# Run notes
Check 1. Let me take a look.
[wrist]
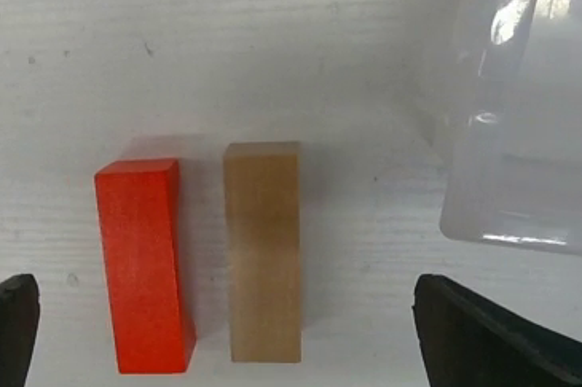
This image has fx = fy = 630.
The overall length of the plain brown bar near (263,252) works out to 7.6 centimetres.
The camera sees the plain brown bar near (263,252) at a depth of 21.0 centimetres.
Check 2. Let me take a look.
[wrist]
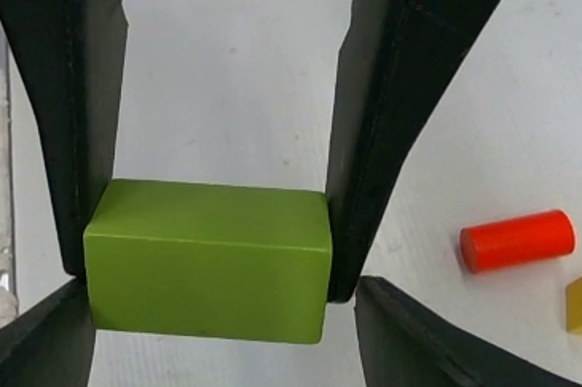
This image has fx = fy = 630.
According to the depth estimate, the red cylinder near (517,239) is 31.5 centimetres from the camera.
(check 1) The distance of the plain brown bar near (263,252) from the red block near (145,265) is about 4.0 centimetres.
